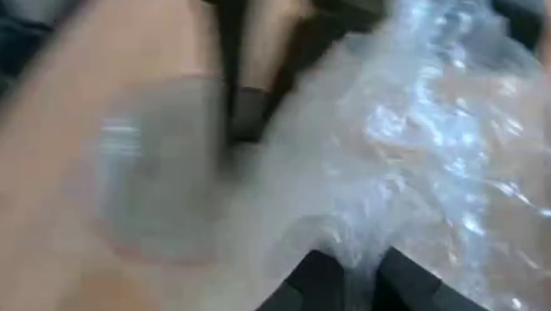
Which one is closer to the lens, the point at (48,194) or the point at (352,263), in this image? The point at (352,263) is closer to the camera.
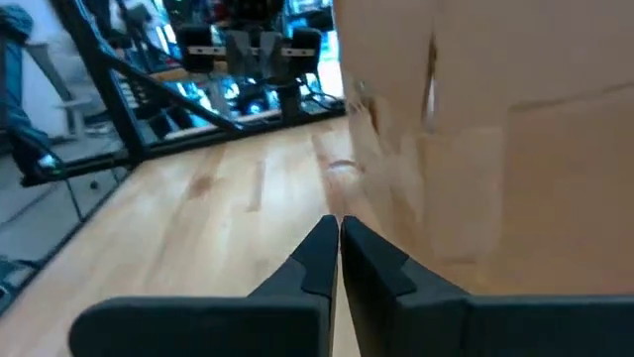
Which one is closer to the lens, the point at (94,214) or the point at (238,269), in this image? The point at (238,269) is closer to the camera.
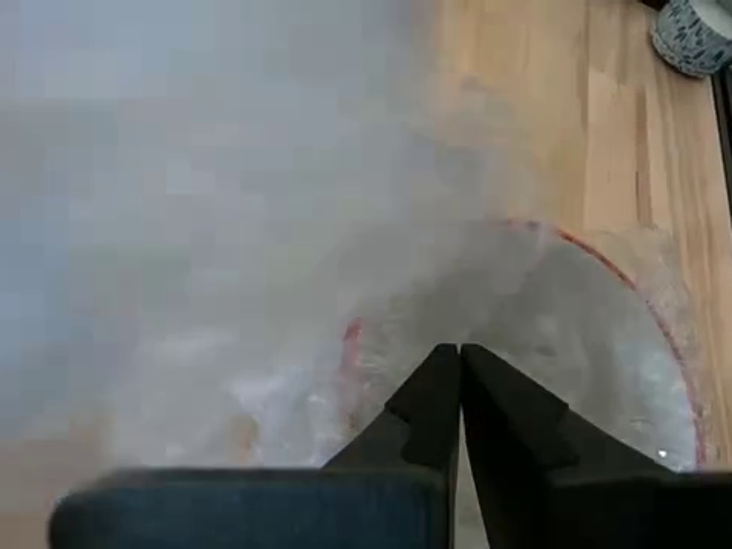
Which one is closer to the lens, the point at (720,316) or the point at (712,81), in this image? The point at (720,316) is closer to the camera.
